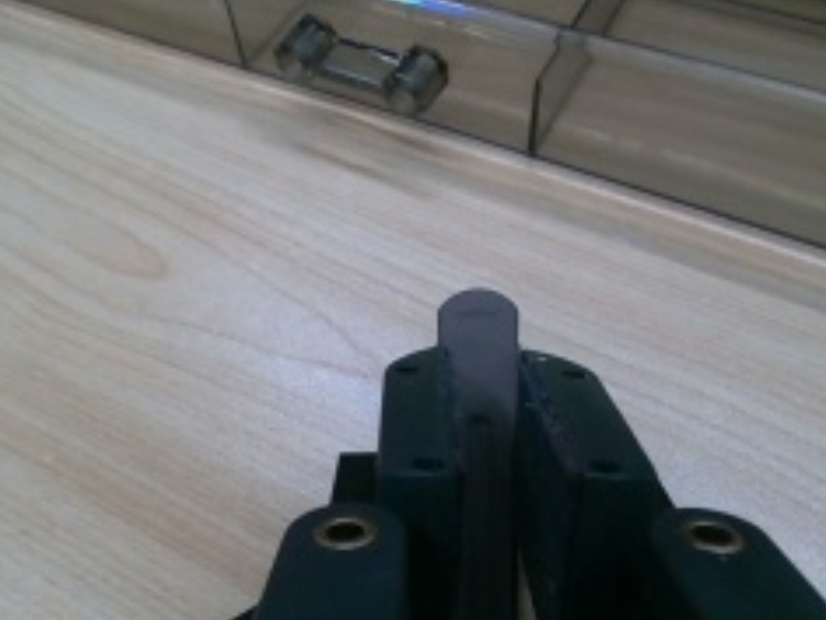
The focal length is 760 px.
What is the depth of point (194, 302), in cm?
14.1
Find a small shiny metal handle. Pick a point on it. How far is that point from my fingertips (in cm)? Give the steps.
Where the fingertips would meet: pixel (482, 432), depth: about 11.2 cm
Small shiny metal handle: pixel (404, 78), depth: about 14.5 cm
Ahead = object depth - fingertip depth = 14.5 - 11.2 = 3.3 cm
Right of the fingertips: about -1.2 cm
Down from the fingertips: about -6.5 cm
Straight-line distance = sqrt(ahead^2 + right^2 + down^2) = sqrt(3.3^2 + (-1.2)^2 + (-6.5)^2) = 7.4 cm
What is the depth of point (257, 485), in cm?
12.1
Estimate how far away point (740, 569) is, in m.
0.064
